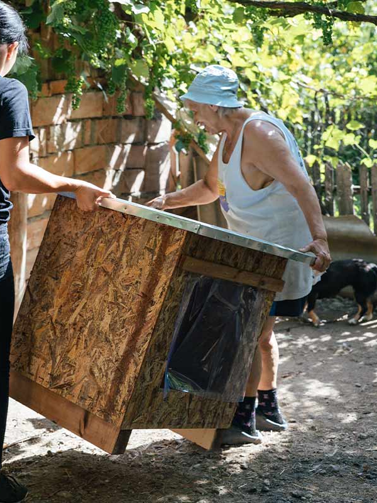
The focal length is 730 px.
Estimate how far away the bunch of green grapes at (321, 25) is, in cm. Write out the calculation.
Endpoints: (312, 14), (330, 44)
Physical size ≈ 18.9 cm
Size in pixels = √((330 − 312)² + (44 − 14)²) = 35 px
Depth = focal length × physical size / size in pixels = 730 × 18.9 / 35 = 394.2 cm
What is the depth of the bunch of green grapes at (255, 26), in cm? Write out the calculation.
Endpoints: (251, 6), (258, 47)
Physical size ≈ 25.4 cm
Size in pixels = √((258 − 251)² + (47 − 6)²) = 42 px
Depth = focal length × physical size / size in pixels = 730 × 25.4 / 42 = 441.5 cm
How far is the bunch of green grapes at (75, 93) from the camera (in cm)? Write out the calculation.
Endpoints: (78, 74), (73, 109)
Physical size ≈ 20.5 cm
Size in pixels = √((78 − 73)² + (109 − 74)²) = 35 px
Depth = focal length × physical size / size in pixels = 730 × 20.5 / 35 = 427.6 cm
